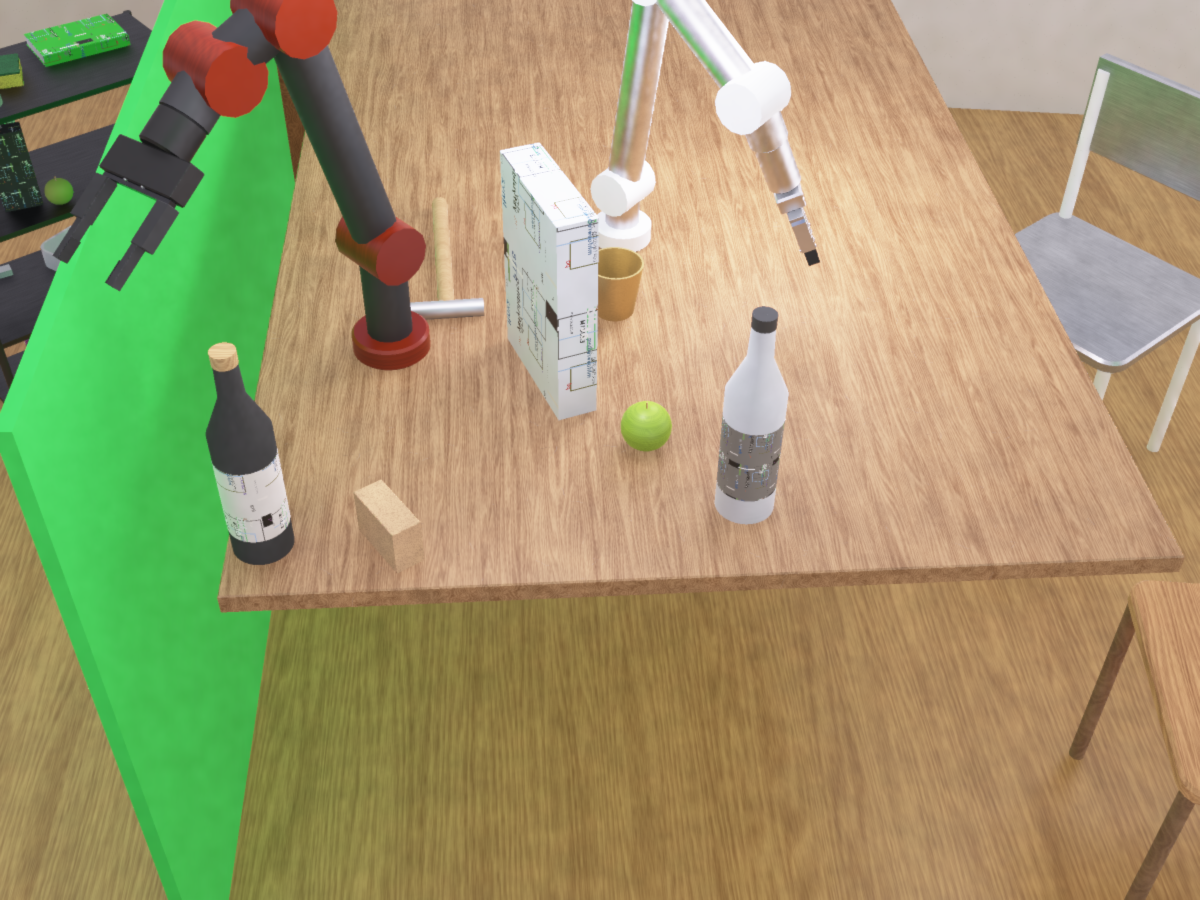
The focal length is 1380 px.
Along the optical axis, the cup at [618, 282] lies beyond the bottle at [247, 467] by 0.42m.
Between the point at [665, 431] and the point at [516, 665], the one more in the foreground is the point at [665, 431].
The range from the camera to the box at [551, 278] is 1.76m.
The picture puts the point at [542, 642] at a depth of 2.81m.
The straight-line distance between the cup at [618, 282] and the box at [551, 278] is 0.26m.
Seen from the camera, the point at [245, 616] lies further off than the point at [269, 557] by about 0.92m.
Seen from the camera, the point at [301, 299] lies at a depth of 2.10m.
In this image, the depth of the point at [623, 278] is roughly 2.00m.
